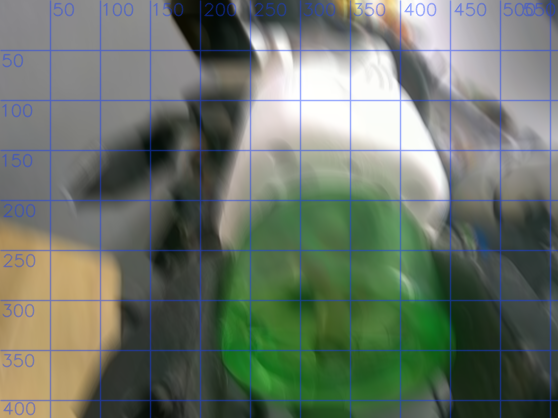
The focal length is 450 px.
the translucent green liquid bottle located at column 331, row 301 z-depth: 3.1 inches
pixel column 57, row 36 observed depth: 24.2 inches
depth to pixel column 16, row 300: 16.0 inches
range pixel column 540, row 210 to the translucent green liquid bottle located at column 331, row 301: 11.5 inches
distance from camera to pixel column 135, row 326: 2.7 inches
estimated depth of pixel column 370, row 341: 3.3 inches
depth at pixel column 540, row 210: 12.2 inches
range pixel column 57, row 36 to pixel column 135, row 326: 26.1 inches
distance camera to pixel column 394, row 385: 3.5 inches
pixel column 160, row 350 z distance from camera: 2.5 inches
